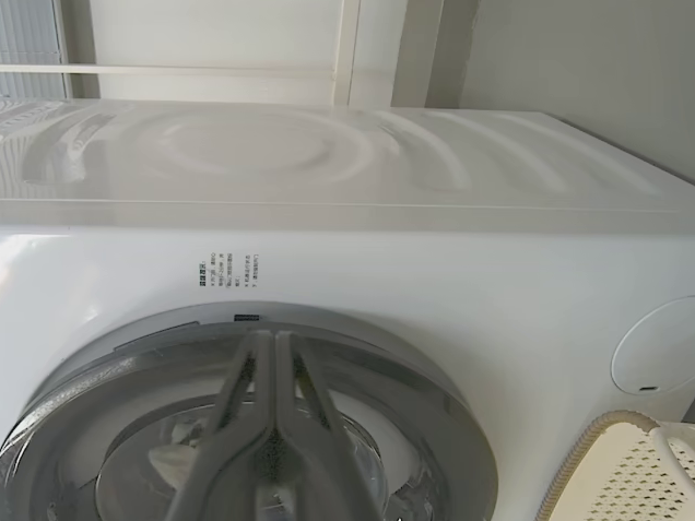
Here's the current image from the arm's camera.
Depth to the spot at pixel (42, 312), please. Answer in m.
0.363 m.
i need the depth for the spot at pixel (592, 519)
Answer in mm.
600 mm.
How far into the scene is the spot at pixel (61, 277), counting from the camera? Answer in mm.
354 mm.
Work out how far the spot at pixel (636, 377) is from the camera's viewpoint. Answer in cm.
52.3 cm.
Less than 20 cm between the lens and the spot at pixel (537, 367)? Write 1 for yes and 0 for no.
0
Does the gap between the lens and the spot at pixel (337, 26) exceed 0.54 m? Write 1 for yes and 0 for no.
1
